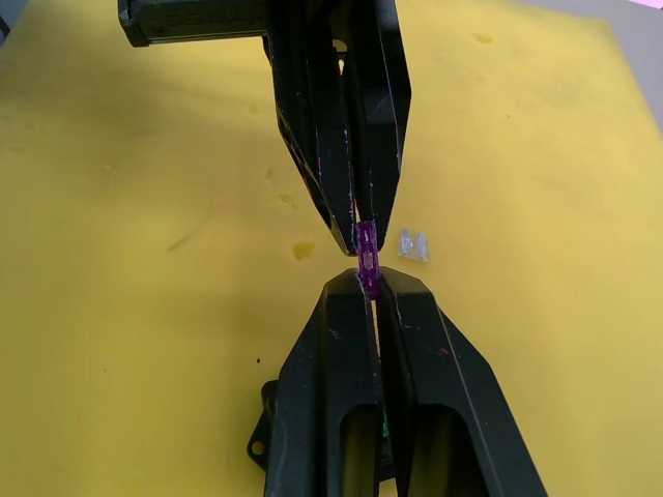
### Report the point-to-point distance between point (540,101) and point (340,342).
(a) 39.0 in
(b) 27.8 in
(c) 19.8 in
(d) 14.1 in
(d) 14.1 in

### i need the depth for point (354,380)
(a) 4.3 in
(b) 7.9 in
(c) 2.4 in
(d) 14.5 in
(c) 2.4 in

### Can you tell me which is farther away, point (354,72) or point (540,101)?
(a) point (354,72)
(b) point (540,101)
(b) point (540,101)

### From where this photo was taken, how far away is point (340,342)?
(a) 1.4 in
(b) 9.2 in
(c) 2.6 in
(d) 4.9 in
(c) 2.6 in

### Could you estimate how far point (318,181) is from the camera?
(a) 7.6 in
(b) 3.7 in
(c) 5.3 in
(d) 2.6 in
(b) 3.7 in

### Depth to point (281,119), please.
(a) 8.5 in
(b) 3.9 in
(b) 3.9 in

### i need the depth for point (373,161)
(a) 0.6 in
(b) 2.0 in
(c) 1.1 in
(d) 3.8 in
(d) 3.8 in

